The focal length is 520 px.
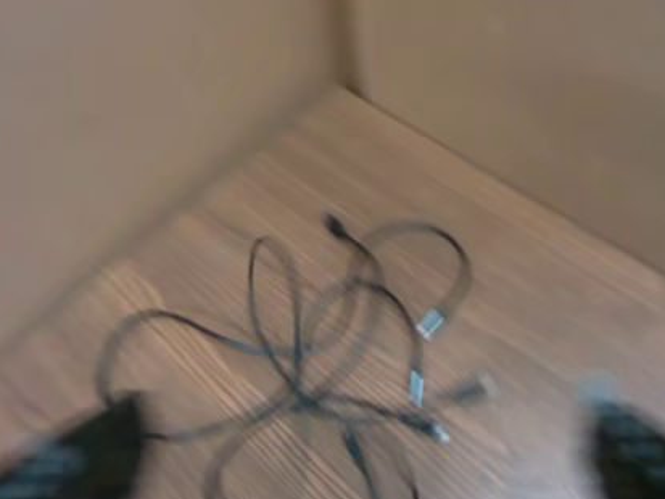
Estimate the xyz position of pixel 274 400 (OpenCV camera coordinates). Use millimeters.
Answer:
(-57, 152, 538)

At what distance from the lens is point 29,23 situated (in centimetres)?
45.3

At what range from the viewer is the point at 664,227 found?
497 millimetres

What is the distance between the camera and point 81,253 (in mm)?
628

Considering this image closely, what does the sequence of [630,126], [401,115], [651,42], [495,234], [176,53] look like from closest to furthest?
[651,42] < [630,126] < [176,53] < [495,234] < [401,115]

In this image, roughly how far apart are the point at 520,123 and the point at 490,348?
0.804 ft

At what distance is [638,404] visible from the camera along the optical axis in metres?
0.482

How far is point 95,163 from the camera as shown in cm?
57.4

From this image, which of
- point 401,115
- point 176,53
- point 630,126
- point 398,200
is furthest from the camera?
point 401,115

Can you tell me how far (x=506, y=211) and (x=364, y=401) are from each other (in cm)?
28.1

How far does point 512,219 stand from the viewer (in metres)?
0.611

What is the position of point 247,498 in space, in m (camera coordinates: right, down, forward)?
(-0.077, 0.228, 0.493)

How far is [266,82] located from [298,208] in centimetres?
16.9

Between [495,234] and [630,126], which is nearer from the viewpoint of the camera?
[630,126]

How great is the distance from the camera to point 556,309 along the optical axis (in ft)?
1.784

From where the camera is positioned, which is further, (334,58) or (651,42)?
(334,58)

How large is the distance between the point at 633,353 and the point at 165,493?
0.477m

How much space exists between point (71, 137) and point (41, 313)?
0.725 feet

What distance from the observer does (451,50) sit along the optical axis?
55.8cm

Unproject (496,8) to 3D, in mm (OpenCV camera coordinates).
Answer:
(156, -228, 476)

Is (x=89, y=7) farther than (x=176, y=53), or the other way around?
(x=176, y=53)

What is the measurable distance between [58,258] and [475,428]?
0.485m

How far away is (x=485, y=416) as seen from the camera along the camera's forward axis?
49.8 centimetres
